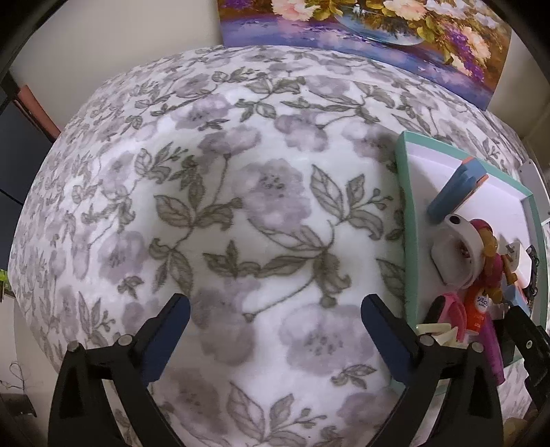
From the camera, how far is the tray at column 407, row 220 (cm)? Return JSON. -> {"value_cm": 14.7}
I want to know how far the spot at pixel column 133, row 164 is from the camera. Use cm. Return JSON. -> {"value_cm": 21.1}
The spot at pixel column 296, row 158 and the spot at pixel column 241, row 413: distance (cm)? Return JSON. -> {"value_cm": 22.9}
How far away from the viewer does the spot at pixel column 233, row 279 sit (cm)? Return JSON. -> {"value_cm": 15.9}
